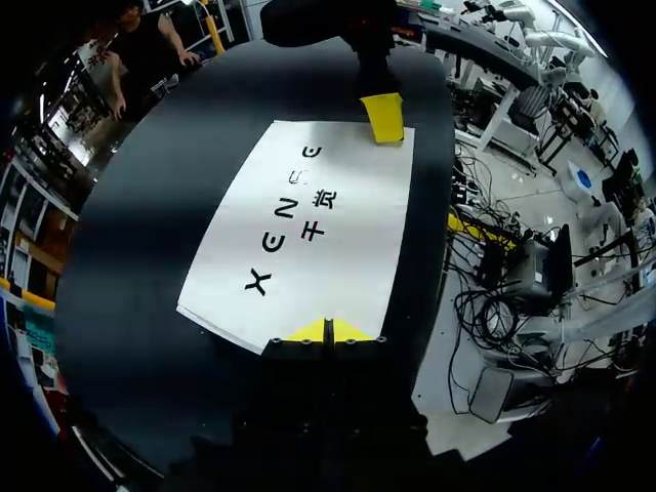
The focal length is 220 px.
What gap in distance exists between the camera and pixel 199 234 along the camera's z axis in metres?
0.193

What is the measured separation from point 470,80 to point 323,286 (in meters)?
2.307

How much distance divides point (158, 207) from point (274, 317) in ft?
0.750

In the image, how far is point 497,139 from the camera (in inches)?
44.11

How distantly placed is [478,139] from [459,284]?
1.104 metres

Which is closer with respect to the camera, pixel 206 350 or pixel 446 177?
pixel 206 350

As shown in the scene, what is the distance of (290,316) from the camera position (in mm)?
115

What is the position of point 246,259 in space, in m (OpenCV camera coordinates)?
(-0.054, 0.012, 0.132)

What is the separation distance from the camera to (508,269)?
0.745m

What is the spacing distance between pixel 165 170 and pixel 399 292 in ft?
1.104

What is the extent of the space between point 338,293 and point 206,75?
2.049ft

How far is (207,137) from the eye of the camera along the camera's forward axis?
252mm

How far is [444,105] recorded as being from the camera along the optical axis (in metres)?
0.265

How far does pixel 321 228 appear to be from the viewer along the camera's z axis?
13.4cm

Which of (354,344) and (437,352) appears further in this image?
(437,352)

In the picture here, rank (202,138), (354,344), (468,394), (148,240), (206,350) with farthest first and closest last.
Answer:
(468,394), (202,138), (148,240), (206,350), (354,344)

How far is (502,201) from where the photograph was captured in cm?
105.6

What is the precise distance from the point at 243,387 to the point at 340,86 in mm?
403

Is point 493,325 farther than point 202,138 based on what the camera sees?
Yes

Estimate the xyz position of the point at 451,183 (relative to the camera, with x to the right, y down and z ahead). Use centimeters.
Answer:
(13.5, -6.3, 20.8)

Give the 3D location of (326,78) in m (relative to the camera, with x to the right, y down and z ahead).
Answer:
(-0.006, -0.277, 0.294)

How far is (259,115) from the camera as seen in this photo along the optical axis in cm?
25.9

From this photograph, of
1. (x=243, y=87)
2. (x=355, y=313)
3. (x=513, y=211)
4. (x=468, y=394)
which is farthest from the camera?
(x=513, y=211)
